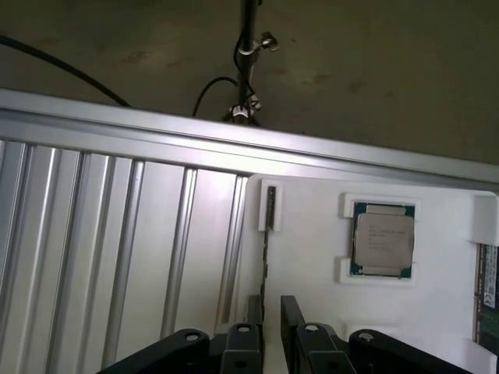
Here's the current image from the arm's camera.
(1) Does the square processor near (383, 227) have a width larger than 20 millimetres? Return a boolean.
Solution: true
(2) Distance between the square processor near (383, 227) and the small white plastic bracket near (267, 183) please
(in millimeters)
Solution: Straight line: 90 millimetres.
